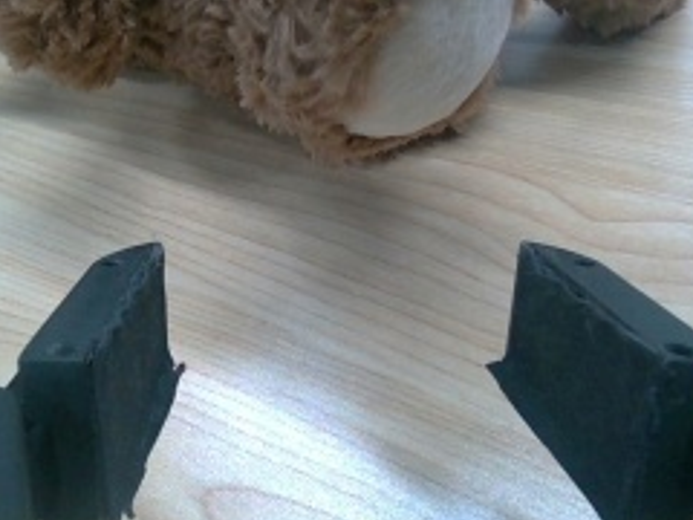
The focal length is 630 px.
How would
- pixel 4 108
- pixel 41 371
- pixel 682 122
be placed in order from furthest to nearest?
pixel 4 108 → pixel 682 122 → pixel 41 371

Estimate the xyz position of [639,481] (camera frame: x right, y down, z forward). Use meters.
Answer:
(0.033, 0.025, 0.075)

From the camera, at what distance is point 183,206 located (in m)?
0.23

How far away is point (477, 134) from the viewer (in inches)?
8.90

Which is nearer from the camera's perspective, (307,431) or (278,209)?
(307,431)

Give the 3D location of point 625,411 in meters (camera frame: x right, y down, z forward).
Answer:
(0.032, 0.018, 0.076)

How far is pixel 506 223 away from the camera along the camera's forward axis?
0.19m

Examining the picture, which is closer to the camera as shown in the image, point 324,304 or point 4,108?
point 324,304

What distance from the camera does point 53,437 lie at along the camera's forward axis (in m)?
0.07

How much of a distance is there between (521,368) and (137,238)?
0.512ft

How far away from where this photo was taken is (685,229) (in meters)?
0.18

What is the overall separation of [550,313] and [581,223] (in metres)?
0.10

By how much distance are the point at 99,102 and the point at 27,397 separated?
27.0 centimetres

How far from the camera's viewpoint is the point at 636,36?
256 millimetres

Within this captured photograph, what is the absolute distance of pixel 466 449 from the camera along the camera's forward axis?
5.59 inches

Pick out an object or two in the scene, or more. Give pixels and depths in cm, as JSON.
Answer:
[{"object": "bear", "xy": [353, 4], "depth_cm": 15.5}]

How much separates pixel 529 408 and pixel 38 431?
0.228 feet

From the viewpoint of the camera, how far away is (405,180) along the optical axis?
0.703 ft
